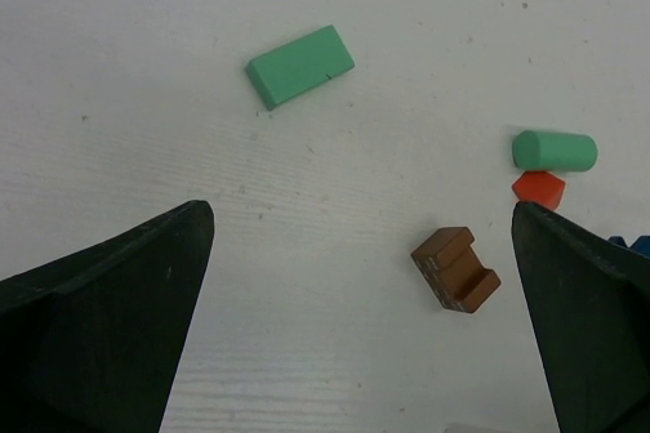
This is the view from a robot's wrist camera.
A hand reaching in from which edge of the photo is less likely to knock the brown notched wooden block located at <462, 284>, right or left? Return JSON.
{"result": "left"}
Which is nearer the left edge of the frame, the green block located at <307, 62> or the brown notched wooden block located at <462, 284>? Return JSON.
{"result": "the green block"}
